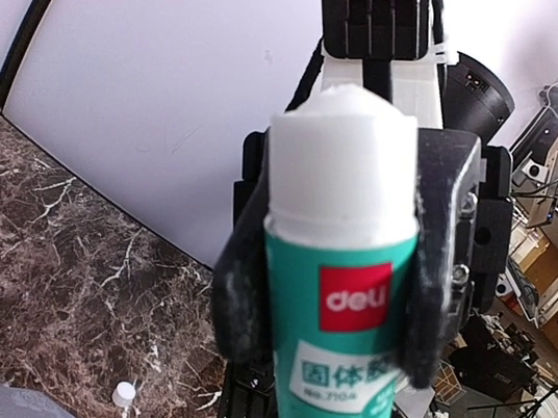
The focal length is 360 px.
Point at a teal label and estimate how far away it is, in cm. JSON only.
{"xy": [338, 302], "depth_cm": 5.1}
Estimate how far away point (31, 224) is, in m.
0.41
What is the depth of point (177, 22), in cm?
55.4
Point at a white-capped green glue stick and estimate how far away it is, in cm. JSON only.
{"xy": [340, 221], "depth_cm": 4.8}
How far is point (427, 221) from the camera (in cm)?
5.9
